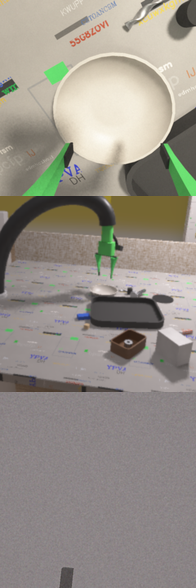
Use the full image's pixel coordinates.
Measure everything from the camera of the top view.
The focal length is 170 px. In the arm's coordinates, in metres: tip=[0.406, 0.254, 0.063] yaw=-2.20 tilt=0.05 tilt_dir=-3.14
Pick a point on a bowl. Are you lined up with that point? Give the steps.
Bowl: pixel (114, 108)
Where the gripper would land: (114, 105)
Offset right in the image ≈ -0.001 m
Offset up in the image ≈ -0.004 m
Image right, in the arm's axes = (cos(yaw), sin(yaw)) = (cos(-2.20), sin(-2.20)) = (-0.589, -0.808)
Image up, in the arm's axes = (-sin(yaw), cos(yaw)) = (0.808, -0.589)
Move = offset right · image right + offset up · image up = -0.001 · (-0.589, -0.808) + (-0.004) · (0.808, -0.589) = (-0.003, 0.003) m
Target = tip + move = (0.406, 0.254) + (-0.003, 0.003) = (0.403, 0.257) m
Length of the move = √((-0.003)² + 0.003²) = 0.004 m
Lined up (within 0.02 m)? 0.004 < 0.02, so yes
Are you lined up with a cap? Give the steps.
Cap: pixel (195, 13)
Where the gripper would land: (114, 105)
Offset right in the image ≈ 0.073 m
Offset up in the image ≈ 0.099 m
Image right, in the arm's axes = (cos(yaw), sin(yaw)) = (cos(-2.20), sin(-2.20)) = (-0.589, -0.808)
Image up, in the arm's axes = (-sin(yaw), cos(yaw)) = (0.808, -0.589)
Move = offset right · image right + offset up · image up = 0.073 · (-0.589, -0.808) + 0.099 · (0.808, -0.589) = (0.037, -0.117) m
Target = tip + move = (0.406, 0.254) + (0.037, -0.117) = (0.443, 0.137) m
Length of the move = √(0.037² + (-0.117)²) = 0.123 m
Lined up (within 0.02 m)? 0.123 ≥ 0.02, so no
